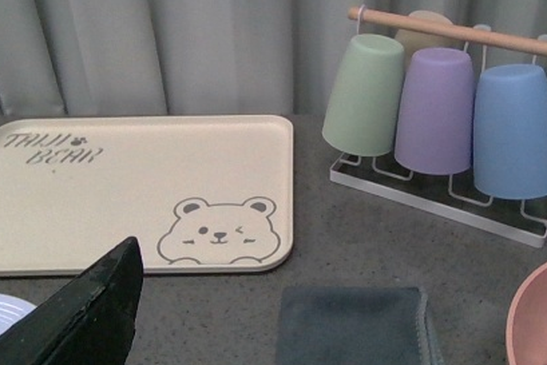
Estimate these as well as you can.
Q1. How far does the grey cloth located at <360, 364> sit to either side of the jaws?
A1. 32 mm to the right

Q2. How far must I push the gripper forward so the fingertips line up with the grey cloth located at <360, 364>?
A2. 174 mm

Q3. Which vertical adjustment, up or down in the camera picture, aims the jaws straight at the grey cloth located at <360, 364>?
A3. Down

